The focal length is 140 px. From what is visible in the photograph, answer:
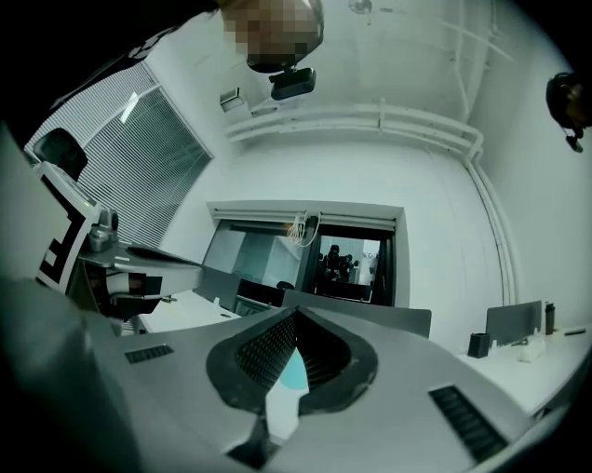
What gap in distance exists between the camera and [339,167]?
4.378ft

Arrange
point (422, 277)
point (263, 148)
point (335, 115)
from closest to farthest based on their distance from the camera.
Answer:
point (422, 277)
point (335, 115)
point (263, 148)

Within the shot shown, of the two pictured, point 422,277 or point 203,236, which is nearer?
point 422,277

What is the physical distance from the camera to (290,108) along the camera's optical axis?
1.431 meters

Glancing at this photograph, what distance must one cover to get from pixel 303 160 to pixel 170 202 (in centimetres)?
156.5

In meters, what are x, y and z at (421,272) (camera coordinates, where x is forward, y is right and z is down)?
(0.742, 0.836, 0.240)

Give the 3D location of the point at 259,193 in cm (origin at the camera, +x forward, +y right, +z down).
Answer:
(141.7, -38.5, -45.3)

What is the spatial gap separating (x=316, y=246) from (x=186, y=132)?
198.6 centimetres

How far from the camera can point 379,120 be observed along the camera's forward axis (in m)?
1.170

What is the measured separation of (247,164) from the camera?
5.852ft

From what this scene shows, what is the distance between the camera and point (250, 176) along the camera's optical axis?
160.9 cm

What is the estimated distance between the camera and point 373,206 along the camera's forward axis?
3.496 feet

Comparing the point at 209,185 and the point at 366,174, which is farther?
the point at 209,185

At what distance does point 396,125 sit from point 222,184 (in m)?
2.246

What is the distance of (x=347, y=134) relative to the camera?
5.370ft

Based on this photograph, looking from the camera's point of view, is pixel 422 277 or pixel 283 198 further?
pixel 283 198

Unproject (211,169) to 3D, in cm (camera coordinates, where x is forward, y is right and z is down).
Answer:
(163.1, -113.1, -89.4)

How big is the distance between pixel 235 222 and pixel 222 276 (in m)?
1.059

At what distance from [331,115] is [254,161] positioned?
117.9cm

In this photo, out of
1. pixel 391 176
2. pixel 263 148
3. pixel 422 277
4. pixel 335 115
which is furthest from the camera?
pixel 263 148

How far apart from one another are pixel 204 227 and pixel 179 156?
91.7cm

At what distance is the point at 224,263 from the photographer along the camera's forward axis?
5.403 feet

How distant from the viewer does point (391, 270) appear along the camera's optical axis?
1037mm
